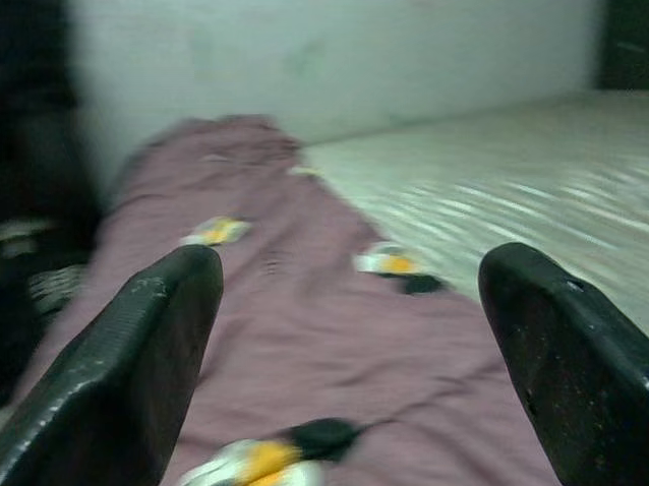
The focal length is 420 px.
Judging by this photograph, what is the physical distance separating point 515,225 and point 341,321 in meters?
0.34

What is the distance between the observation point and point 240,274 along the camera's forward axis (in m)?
0.53

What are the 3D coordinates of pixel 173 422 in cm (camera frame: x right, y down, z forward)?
(-2.7, 3.3, 7.5)

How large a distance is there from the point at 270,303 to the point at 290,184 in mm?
450

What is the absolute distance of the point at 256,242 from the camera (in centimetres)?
60.3

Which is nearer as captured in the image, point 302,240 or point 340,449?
point 340,449

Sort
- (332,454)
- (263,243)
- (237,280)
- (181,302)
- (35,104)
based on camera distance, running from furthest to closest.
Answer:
(35,104)
(263,243)
(237,280)
(332,454)
(181,302)

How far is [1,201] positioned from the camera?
0.88m

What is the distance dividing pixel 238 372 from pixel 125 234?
0.52m

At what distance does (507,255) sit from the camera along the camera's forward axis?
0.09m

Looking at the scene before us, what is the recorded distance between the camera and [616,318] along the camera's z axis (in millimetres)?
65

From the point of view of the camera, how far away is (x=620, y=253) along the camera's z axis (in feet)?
1.55

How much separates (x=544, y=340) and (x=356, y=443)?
21.8 centimetres

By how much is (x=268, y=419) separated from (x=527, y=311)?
0.25 m

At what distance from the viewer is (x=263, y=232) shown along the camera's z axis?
634 mm

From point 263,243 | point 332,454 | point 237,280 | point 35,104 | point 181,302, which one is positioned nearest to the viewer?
point 181,302

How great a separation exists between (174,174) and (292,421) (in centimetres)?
81.9

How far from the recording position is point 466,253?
53.1cm

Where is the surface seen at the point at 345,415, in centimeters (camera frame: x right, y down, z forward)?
(1.4, 11.8, 28.2)

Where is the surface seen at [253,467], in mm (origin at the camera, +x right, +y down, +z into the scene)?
(-44, 140, 257)

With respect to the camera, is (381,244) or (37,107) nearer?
(381,244)

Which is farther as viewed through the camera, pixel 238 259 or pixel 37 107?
pixel 37 107

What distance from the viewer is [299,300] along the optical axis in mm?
433
